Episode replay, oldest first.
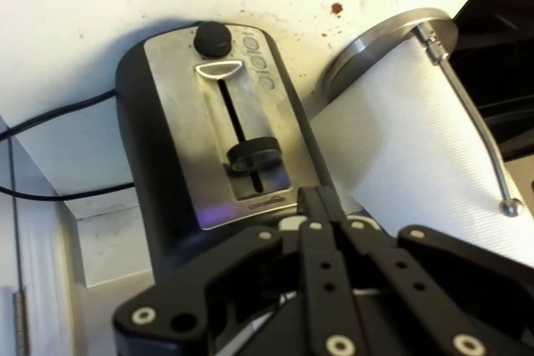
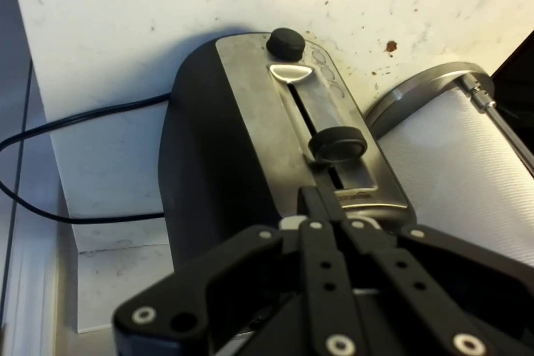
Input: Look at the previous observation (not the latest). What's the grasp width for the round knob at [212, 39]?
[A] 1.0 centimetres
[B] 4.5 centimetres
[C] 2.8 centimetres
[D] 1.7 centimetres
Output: [C] 2.8 centimetres
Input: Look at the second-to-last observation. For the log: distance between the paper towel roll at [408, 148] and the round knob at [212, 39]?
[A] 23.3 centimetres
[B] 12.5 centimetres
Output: [A] 23.3 centimetres
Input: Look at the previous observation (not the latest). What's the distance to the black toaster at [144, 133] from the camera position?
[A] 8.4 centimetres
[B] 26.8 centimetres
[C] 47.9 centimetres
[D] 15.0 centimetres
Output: [B] 26.8 centimetres
